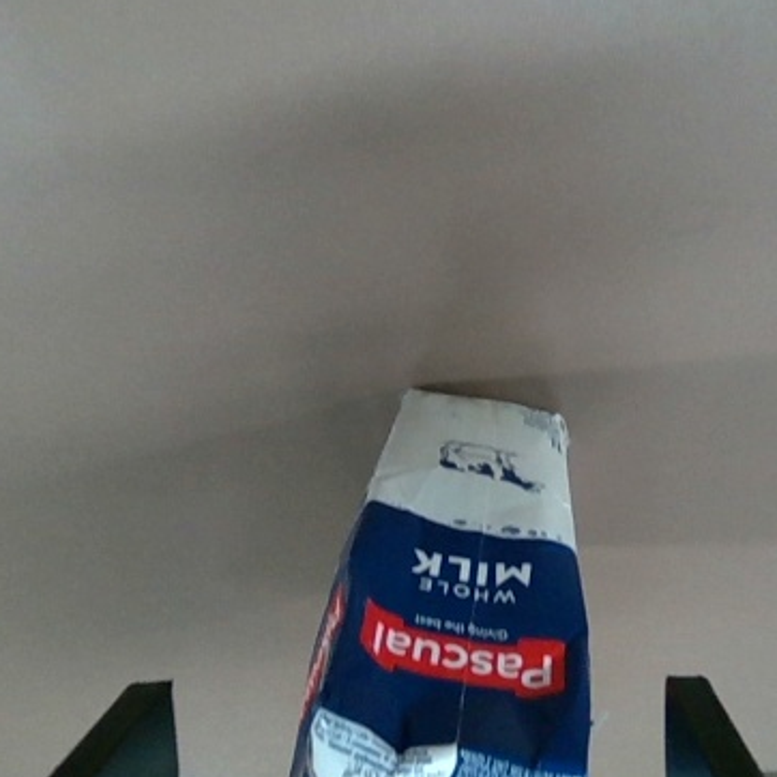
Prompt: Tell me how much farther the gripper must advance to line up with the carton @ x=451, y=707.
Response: 3.3 cm

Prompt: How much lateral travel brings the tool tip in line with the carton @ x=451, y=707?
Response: 0.5 cm right

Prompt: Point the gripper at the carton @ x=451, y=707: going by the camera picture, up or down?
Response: Down

